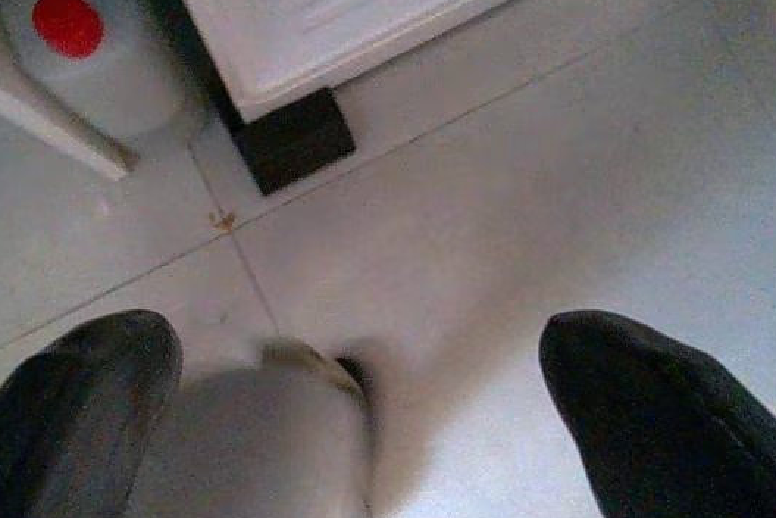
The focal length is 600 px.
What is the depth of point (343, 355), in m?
0.613
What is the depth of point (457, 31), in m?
0.599
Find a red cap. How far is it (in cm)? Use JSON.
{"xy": [78, 34], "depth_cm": 39.8}
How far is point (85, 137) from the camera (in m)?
0.525
